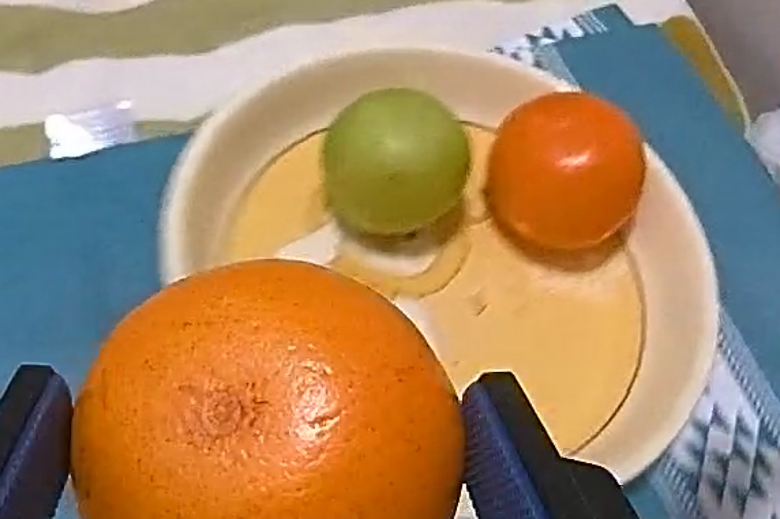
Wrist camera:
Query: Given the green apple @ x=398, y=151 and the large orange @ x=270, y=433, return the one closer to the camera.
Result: large orange
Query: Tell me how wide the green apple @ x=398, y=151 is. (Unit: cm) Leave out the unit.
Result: 5.2
